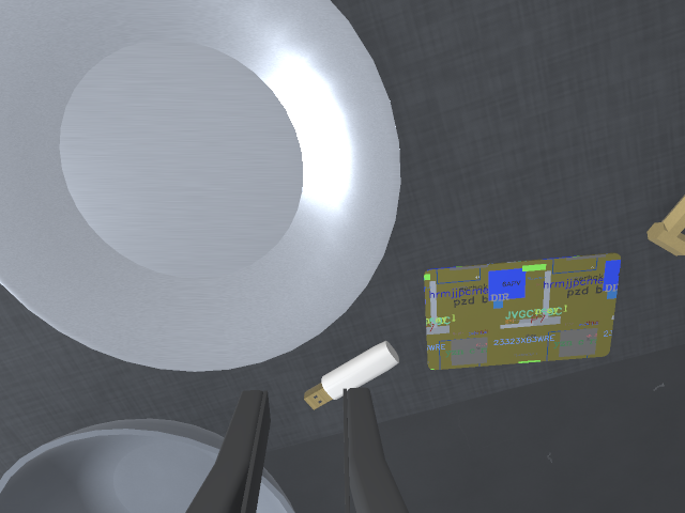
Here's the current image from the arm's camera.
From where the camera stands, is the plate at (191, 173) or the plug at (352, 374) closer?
The plate
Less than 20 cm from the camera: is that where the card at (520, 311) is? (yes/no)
No
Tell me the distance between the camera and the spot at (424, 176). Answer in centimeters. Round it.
22 cm
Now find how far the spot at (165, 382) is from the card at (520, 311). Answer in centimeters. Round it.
17 cm
